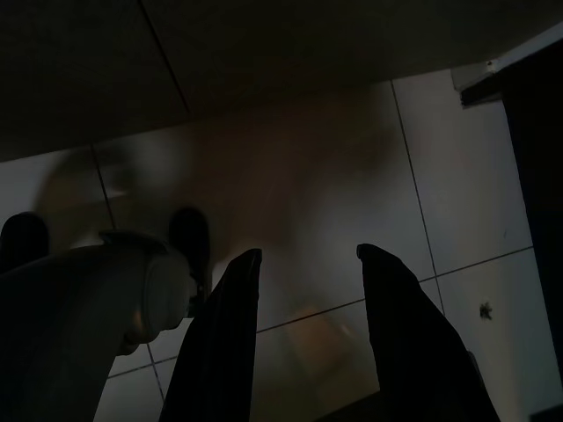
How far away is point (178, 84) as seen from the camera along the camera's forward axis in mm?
376

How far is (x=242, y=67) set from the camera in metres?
0.372

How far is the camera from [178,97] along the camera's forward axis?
1.358 ft

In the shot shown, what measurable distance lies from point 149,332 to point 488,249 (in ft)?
2.157

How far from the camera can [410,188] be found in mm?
663

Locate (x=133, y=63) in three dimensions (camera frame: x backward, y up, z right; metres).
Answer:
(-0.305, 0.116, -0.126)

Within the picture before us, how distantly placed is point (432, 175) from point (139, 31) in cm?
57.0

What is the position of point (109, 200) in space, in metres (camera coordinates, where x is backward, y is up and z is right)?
(-0.585, 0.000, -0.281)

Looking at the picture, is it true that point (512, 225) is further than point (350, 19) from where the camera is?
Yes

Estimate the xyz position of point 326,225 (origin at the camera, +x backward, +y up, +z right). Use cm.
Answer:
(-64.2, -4.6, 8.4)

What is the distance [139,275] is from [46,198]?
0.418 meters

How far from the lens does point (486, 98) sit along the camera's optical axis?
64.7cm

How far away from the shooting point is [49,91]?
0.323m

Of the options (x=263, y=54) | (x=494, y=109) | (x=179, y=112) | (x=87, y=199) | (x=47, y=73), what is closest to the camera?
(x=47, y=73)

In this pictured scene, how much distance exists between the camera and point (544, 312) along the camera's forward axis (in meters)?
0.705

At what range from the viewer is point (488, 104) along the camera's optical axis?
68.1 cm

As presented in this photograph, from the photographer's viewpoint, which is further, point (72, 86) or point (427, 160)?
point (427, 160)

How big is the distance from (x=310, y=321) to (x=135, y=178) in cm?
39.5

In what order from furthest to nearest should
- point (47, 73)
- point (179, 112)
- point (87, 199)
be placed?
point (87, 199) → point (179, 112) → point (47, 73)

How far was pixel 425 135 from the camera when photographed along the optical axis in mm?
665

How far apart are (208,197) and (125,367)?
319 millimetres

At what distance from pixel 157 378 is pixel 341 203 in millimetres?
441
